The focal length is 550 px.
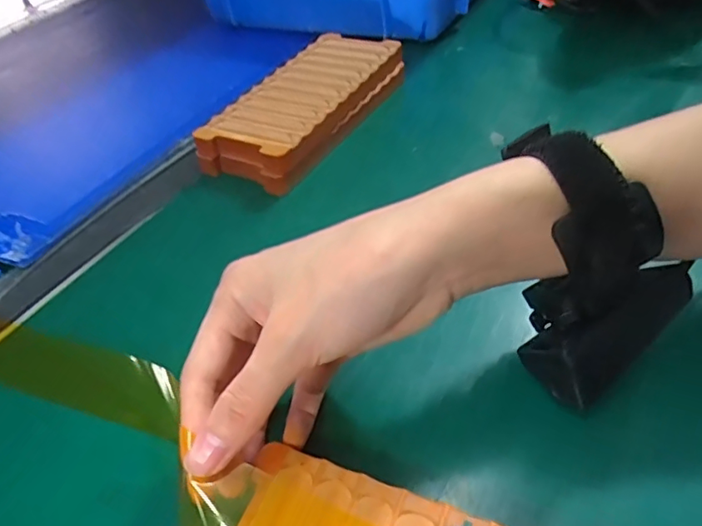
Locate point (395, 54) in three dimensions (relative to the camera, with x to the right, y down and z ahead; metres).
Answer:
(0.034, -0.162, 0.428)

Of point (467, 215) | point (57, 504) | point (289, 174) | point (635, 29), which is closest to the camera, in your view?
point (467, 215)

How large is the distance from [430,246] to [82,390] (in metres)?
0.183

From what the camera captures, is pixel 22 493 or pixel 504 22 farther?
pixel 504 22

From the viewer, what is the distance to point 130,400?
0.250m

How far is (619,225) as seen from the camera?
182 mm

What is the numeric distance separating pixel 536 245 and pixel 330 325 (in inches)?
2.99

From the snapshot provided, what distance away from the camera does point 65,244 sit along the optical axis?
0.342 metres

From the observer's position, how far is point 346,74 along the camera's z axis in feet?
1.350

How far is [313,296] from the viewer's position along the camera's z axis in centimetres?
17.1

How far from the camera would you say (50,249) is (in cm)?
33.8

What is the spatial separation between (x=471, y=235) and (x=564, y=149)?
0.150ft

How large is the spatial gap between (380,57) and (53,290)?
0.286m

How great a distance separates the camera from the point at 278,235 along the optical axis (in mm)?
342

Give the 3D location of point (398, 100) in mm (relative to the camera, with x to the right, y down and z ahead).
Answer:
(38, -131, 442)

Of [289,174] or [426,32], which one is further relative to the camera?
[426,32]

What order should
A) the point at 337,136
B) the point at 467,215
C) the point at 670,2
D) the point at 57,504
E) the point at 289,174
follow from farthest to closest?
the point at 670,2, the point at 337,136, the point at 289,174, the point at 57,504, the point at 467,215

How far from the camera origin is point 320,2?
0.515 meters

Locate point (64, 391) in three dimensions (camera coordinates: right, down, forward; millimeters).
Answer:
(-134, 60, 256)

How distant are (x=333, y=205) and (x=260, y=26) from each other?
0.992ft

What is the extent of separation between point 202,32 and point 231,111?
0.829 ft

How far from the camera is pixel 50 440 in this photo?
241 millimetres
